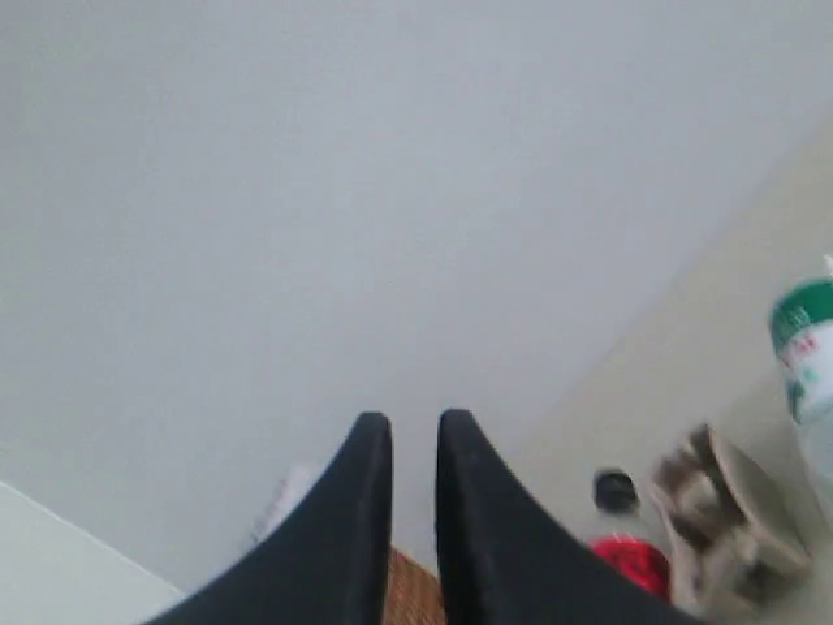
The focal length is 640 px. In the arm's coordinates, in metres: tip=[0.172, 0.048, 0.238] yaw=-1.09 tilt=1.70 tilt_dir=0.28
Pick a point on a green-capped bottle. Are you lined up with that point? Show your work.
Green-capped bottle: at (811, 352)
Where the gripper would land if lowered vertically: below the picture
Error right in the picture ≈ 0.094 m
Error up in the picture ≈ 0.214 m
Picture right, in the arm's axes = (cos(yaw), sin(yaw)) = (cos(-1.09), sin(-1.09)) = (0.462, -0.887)
Picture up, in the arm's axes = (-sin(yaw), cos(yaw)) = (0.887, 0.462)
Move = error right × picture right + error up × picture up = 0.094 × (0.462, -0.887) + 0.214 × (0.887, 0.462) = (0.233, 0.015) m
New position = tip + move = (0.172, 0.048) + (0.233, 0.015) = (0.405, 0.063) m
Length of the move = √(0.233² + 0.015²) = 0.233 m
Lined up (within 0.02 m)? 0.233 ≥ 0.02, so no
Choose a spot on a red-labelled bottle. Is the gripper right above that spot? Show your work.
Red-labelled bottle: at (639, 561)
Where the gripper would land if lowered vertically: below the picture
Error right in the picture ≈ -0.063 m
Error up in the picture ≈ 0.266 m
Picture right, in the arm's axes = (cos(yaw), sin(yaw)) = (cos(-1.09), sin(-1.09)) = (0.462, -0.887)
Picture up, in the arm's axes = (-sin(yaw), cos(yaw)) = (0.887, 0.462)
Move = error right × picture right + error up × picture up = -0.063 × (0.462, -0.887) + 0.266 × (0.887, 0.462) = (0.207, 0.179) m
New position = tip + move = (0.172, 0.048) + (0.207, 0.179) = (0.379, 0.227) m
Length of the move = √(0.207² + 0.179²) = 0.274 m
Lined up (within 0.02 m)? 0.274 ≥ 0.02, so no
